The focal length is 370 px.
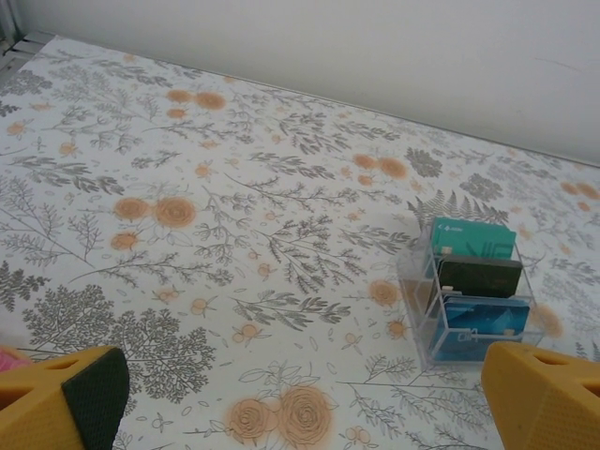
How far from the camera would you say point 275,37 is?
563 millimetres

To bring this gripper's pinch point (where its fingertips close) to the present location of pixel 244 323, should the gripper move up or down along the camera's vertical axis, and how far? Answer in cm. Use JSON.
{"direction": "down", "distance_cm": 4.9}

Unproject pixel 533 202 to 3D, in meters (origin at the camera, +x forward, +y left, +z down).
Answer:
(0.536, -0.348, -0.033)

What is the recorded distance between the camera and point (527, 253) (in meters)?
0.460

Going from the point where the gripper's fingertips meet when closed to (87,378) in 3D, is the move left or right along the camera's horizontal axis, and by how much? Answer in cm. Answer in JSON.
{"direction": "left", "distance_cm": 4.7}

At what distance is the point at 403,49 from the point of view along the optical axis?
0.572 metres

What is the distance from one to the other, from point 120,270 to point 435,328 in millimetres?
277

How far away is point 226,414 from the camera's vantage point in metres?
0.265

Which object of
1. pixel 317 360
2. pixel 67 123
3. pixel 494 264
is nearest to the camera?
pixel 317 360

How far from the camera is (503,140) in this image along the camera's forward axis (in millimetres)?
694

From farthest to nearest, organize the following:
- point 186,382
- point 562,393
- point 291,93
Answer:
point 291,93 > point 186,382 > point 562,393

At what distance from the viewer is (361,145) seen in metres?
0.519

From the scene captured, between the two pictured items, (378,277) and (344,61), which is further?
(344,61)

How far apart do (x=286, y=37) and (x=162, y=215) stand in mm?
362

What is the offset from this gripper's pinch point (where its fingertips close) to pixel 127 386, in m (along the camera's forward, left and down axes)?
(0.003, 0.046, 0.008)

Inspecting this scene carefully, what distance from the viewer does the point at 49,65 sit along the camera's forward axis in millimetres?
464

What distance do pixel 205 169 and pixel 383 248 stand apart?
0.715ft

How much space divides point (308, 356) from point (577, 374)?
0.254 m

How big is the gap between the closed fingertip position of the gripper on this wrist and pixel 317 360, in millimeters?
229

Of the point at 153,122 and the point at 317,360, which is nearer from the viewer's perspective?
the point at 317,360

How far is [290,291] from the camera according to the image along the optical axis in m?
0.344

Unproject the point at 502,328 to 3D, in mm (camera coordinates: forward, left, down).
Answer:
(333, -188, 94)

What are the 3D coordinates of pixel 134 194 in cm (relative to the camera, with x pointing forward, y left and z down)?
(37.0, 16.3, -3.1)

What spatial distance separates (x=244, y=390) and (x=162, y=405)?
59 millimetres

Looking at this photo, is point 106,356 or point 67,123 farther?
point 67,123

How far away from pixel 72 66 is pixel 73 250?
0.295 meters

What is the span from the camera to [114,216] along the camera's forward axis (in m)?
0.348
